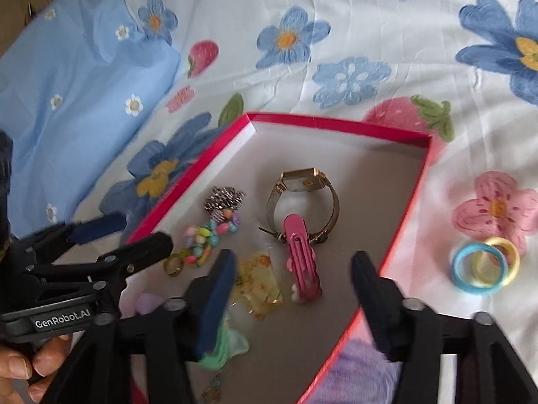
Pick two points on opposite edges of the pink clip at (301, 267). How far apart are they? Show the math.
Real size: about 5.8 cm
Edges: (292, 214), (308, 301)
Apparent size = sqrt((308 - 292)^2 + (301 - 214)^2) = 88 px
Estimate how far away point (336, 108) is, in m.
0.310
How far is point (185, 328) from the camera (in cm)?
6.9
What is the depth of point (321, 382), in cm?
11.6
